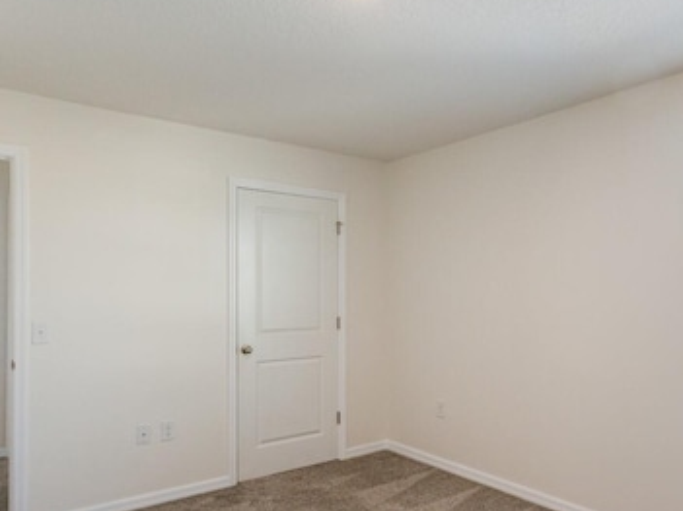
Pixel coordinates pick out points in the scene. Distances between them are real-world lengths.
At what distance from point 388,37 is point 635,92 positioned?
4.59ft

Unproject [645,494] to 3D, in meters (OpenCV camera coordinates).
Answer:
(1.58, 1.24, 2.72)

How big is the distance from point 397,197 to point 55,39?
2.63m

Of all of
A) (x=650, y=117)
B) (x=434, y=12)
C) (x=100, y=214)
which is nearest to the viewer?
(x=434, y=12)

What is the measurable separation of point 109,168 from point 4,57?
2.78 feet

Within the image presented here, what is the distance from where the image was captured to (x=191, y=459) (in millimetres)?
3752

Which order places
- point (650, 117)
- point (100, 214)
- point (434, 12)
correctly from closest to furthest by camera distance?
point (434, 12) < point (650, 117) < point (100, 214)

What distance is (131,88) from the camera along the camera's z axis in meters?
3.20

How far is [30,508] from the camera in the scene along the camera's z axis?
3194 mm

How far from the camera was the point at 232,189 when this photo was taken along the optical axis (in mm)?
3998

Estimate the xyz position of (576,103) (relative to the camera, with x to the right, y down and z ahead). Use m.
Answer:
(1.35, -0.86, 3.17)

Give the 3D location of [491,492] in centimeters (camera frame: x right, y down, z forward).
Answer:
(98, 154, 351)

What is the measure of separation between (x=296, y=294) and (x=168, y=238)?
3.27ft

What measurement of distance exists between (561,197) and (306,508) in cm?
241

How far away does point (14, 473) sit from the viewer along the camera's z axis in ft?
10.5

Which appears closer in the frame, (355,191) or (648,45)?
(648,45)

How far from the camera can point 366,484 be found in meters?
3.74

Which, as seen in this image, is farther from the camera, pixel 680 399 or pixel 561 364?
pixel 561 364

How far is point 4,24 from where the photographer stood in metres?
2.51

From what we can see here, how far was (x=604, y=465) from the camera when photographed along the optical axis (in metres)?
2.93

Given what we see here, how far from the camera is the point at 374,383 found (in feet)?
15.0

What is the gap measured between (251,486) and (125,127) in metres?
2.42

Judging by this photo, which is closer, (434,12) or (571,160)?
(434,12)
